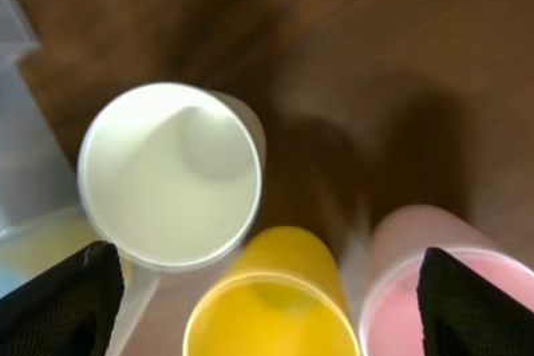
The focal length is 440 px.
Question: In the camera's view, shifting the gripper which way, right or left, would widen the sideways gap to the white cup @ (x=170, y=163)?
(A) right
(B) left
Answer: (A) right

Question: Which side of the white cup @ (x=170, y=163), right or left in the camera view, faces away from the yellow cup @ (x=269, y=319)?
(A) left
(B) right
Answer: (A) left

Question: If rows were numbered upward starting from the bottom edge, which of the white cup @ (x=170, y=163) or the yellow cup @ (x=269, y=319) would be in a higher-numbered row?
(A) the white cup
(B) the yellow cup
Answer: (A) the white cup

